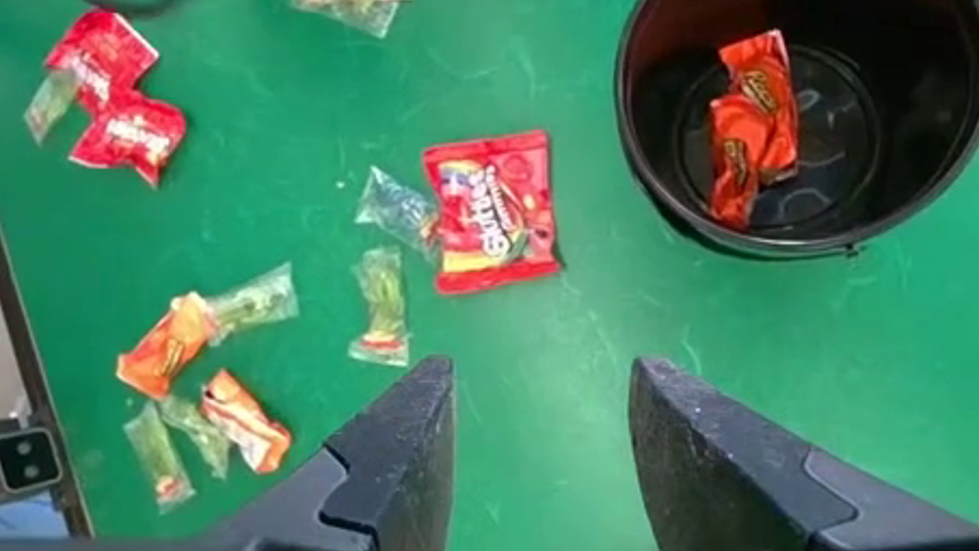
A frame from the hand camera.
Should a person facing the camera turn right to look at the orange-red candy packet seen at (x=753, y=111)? No
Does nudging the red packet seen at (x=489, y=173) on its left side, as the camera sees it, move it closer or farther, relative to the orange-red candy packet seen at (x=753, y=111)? Closer
